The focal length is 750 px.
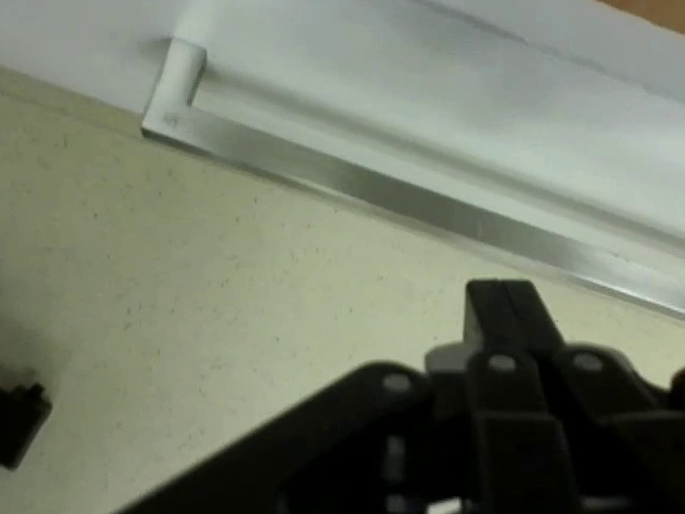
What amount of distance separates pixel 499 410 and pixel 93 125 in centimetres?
101.6

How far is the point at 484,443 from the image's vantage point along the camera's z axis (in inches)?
3.85

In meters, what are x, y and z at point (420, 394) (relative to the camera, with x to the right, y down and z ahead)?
(0.012, 0.022, 0.119)

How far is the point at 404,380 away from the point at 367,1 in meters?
0.128

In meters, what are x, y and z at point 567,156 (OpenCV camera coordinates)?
(0.080, -0.036, 0.268)

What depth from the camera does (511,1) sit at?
199 mm

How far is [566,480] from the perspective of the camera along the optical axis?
0.297 ft

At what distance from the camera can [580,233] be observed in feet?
1.080

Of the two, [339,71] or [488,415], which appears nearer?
[488,415]

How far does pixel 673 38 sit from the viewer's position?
20.4 centimetres

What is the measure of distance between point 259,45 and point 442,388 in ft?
0.547

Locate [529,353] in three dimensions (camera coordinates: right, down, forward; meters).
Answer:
(0.033, 0.017, 0.133)

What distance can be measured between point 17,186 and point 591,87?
0.933m

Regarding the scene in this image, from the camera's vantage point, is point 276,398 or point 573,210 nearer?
point 573,210

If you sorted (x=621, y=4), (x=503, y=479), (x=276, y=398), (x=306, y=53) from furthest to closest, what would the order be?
(x=276, y=398), (x=621, y=4), (x=306, y=53), (x=503, y=479)

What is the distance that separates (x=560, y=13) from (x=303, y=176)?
107mm

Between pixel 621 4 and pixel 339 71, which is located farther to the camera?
pixel 621 4

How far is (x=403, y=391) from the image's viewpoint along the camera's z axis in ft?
0.387

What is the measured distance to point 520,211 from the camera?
0.324 metres

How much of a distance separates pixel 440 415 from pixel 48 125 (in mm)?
1017

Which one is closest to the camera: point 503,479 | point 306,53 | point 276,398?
point 503,479

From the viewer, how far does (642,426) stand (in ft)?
0.332

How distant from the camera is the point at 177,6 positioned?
0.250 metres
